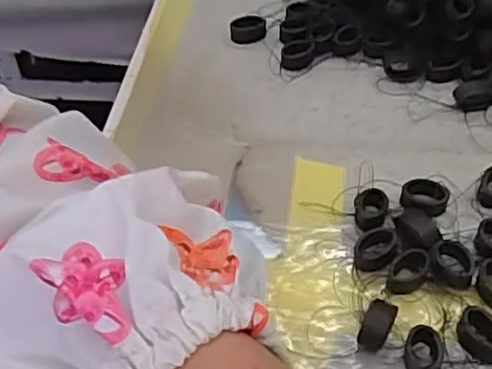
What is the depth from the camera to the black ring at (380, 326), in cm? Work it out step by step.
Edges: (385, 300), (365, 352)
True size parallel to the image plane ~ 2.2 cm
Apparent size = sqrt((385 - 365)**2 + (352 - 300)**2) = 56 px
Focal length ~ 660 px
Depth = focal length * true size / apparent size = 660 * 2.2 / 56 = 25.9 cm
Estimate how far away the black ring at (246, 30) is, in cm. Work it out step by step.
Edges: (229, 30), (266, 30)
True size parallel to the image plane ~ 2.2 cm
Apparent size = 266 - 229 = 37 px
Depth = focal length * true size / apparent size = 660 * 2.2 / 37 = 39.2 cm
